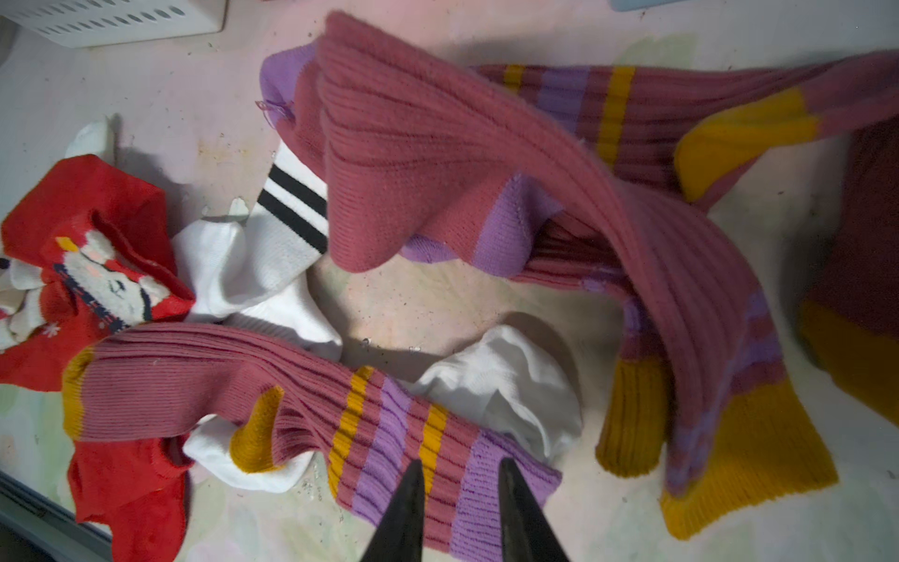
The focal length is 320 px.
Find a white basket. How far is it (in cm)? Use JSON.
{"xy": [157, 24], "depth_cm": 23.9}
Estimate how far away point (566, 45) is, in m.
0.171
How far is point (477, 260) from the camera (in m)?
0.132
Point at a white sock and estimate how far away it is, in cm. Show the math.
Location: (501, 383)
Opposite edges: (453, 355), (582, 423)
Size in the image = sqrt((582 - 453)^2 + (423 - 355)^2) = 146 px
Actual size: about 7.0 cm
Depth = focal length * actual size / size in the image = 320 * 7.0 / 146 = 15.3 cm
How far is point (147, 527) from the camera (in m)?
0.222
